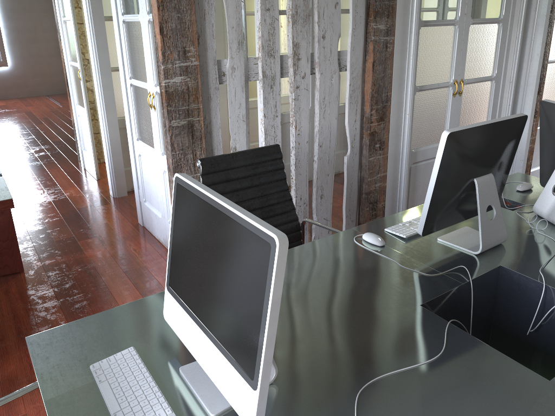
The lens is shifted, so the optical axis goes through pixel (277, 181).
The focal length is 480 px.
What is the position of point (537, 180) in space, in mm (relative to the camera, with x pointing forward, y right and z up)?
(2554, 1383, 3)

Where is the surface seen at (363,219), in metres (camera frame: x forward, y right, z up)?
(3.16, 0.57, -0.25)

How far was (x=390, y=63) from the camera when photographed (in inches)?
114

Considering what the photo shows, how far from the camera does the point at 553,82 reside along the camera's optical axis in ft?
13.6

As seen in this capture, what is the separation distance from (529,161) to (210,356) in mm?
3717

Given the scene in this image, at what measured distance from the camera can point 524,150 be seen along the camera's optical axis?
3.82 meters

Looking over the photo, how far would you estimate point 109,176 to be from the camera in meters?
4.48

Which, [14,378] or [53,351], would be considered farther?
[14,378]

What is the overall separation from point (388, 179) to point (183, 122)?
1513mm

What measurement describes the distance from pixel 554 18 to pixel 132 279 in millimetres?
3617

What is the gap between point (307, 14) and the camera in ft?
8.28

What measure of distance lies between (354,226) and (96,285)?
1.69 meters

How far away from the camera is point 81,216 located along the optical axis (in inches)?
162

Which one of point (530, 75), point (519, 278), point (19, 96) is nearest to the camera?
point (519, 278)

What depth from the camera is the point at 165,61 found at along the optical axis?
6.95ft

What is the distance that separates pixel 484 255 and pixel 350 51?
145cm

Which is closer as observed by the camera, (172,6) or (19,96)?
(172,6)

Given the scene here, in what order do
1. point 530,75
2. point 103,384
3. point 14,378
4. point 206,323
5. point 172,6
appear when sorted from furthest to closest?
point 530,75
point 14,378
point 172,6
point 103,384
point 206,323

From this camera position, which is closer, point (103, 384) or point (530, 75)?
point (103, 384)

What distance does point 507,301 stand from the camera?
1721 millimetres

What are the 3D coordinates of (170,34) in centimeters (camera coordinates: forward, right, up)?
(210, -47, 64)

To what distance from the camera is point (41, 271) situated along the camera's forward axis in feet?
10.6

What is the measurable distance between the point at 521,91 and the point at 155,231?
9.92 ft
